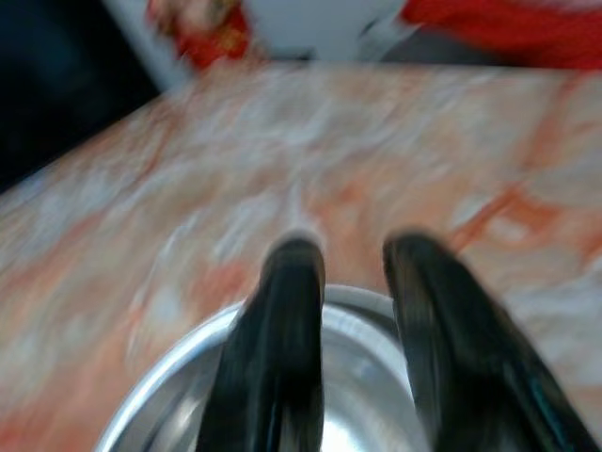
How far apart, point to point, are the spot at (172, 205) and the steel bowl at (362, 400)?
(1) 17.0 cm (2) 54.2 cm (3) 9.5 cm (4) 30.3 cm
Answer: 4
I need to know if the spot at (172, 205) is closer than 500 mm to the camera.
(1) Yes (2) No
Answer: 1
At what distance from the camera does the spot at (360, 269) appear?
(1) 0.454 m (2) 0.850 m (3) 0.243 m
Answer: 3
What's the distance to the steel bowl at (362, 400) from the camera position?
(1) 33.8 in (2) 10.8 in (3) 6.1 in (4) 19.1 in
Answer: 3
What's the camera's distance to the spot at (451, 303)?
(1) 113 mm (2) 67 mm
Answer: 2
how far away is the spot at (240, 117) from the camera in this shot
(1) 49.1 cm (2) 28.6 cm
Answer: 1
